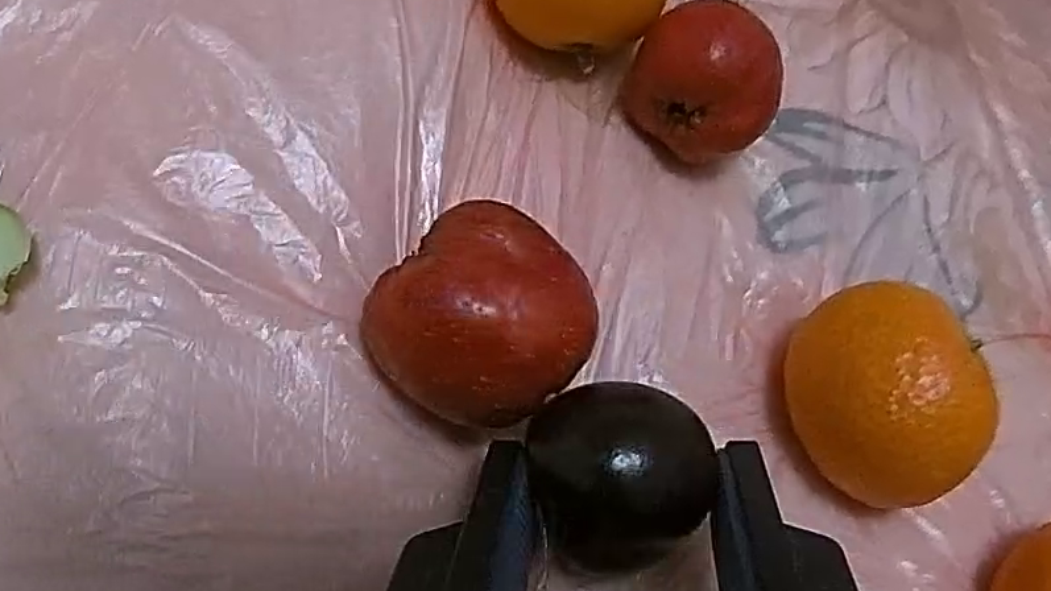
**If a horizontal line swept up the image from its bottom edge, which would it touch first, the small red apple at (702, 78) or the dark plum?**
The dark plum

**Which direction, right or left in the image, do you nudge the large red apple at (478, 313) to move it nearer the small red apple at (702, 78)?**
Right

**A gripper sweeps horizontally across the image from the left edge to the right edge. Which does it pass first, the large red apple at (478, 313) or the small red apple at (702, 78)?**
The large red apple

**With y measured upward from the image's bottom edge, is the y of the dark plum greater than the y of the small red apple at (702, 78)?**
No

